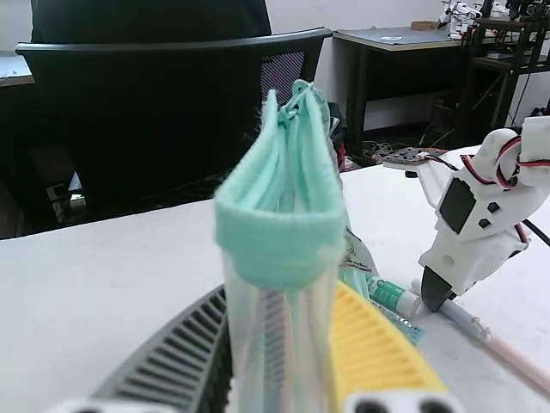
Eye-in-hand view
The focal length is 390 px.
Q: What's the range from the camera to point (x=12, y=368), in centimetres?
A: 32.5 cm
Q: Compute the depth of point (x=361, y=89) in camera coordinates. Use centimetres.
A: 214.8 cm
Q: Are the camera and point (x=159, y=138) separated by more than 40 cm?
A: yes
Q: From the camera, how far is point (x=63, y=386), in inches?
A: 12.0 in
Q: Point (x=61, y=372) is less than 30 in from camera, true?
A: yes
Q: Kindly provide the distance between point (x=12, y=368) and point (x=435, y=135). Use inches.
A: 97.3 in
